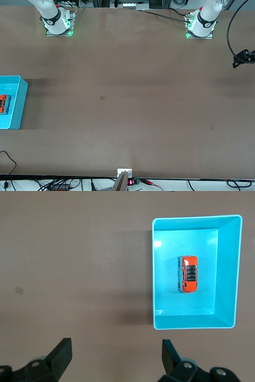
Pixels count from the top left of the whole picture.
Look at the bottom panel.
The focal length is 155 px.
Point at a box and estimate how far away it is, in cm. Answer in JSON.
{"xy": [225, 274], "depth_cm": 47.2}
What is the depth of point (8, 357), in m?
0.60
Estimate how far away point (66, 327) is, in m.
0.58
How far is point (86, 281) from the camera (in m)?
0.55
